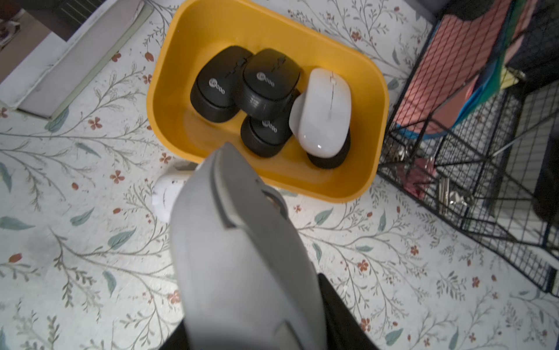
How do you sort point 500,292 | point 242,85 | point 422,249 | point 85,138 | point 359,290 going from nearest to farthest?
point 242,85, point 85,138, point 359,290, point 422,249, point 500,292

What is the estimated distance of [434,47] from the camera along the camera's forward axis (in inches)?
12.59

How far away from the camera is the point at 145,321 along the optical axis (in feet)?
0.732

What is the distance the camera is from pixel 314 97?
0.221 metres

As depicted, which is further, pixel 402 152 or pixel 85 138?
pixel 402 152

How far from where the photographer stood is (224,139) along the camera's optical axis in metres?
0.250

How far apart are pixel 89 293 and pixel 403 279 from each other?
407 mm

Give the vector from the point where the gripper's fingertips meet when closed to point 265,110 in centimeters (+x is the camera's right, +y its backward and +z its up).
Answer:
(-0.6, -11.2, 11.0)

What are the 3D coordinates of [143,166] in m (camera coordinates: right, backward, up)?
(-0.152, -0.233, 0.006)

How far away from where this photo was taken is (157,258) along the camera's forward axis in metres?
0.230

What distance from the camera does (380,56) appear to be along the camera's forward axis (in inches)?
12.22

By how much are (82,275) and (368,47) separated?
470mm

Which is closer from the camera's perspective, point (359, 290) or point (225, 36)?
point (225, 36)

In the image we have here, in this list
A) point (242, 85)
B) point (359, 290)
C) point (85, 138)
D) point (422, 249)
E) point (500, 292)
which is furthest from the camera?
point (500, 292)

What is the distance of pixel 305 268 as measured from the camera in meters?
0.065

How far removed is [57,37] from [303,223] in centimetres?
32.1

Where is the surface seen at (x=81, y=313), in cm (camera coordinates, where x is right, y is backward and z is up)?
(-20.5, -21.2, -14.4)

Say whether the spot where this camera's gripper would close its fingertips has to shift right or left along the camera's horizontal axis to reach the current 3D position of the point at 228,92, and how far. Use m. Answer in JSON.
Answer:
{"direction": "left", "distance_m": 0.049}

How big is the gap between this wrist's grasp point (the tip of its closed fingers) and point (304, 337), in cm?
4.6

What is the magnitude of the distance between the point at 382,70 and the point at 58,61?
40.2 centimetres

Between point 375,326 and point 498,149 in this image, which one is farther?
point 498,149

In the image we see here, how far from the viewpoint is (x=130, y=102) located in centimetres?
23.4

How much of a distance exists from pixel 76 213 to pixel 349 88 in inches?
13.72

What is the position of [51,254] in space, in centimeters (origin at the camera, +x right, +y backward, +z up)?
(-23.5, -21.0, -8.3)

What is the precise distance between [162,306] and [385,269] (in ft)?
0.985

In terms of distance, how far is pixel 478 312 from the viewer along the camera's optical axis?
31.6 cm

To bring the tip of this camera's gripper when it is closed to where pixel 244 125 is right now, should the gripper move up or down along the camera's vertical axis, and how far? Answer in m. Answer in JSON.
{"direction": "up", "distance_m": 0.101}
